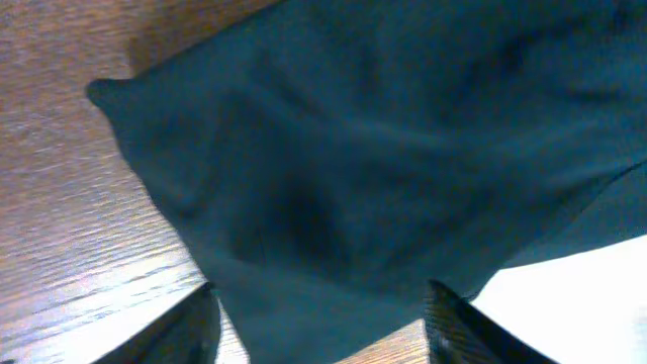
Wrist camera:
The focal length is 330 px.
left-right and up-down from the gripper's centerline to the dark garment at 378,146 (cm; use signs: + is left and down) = -2.2, -2.7
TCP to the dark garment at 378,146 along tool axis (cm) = 5.4
